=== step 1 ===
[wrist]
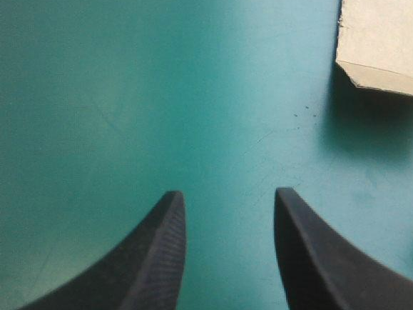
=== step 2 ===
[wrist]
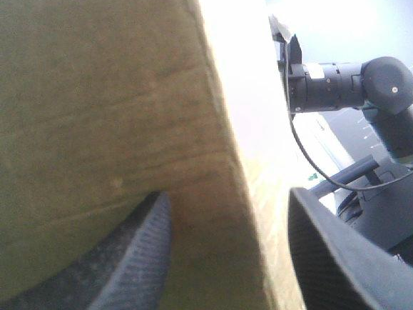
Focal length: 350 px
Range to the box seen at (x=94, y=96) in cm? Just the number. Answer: 11
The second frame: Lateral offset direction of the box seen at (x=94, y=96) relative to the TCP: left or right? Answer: left
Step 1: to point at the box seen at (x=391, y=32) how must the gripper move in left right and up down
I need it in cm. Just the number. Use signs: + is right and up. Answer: 16, 3
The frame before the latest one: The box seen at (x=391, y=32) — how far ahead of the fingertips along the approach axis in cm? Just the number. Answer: 25
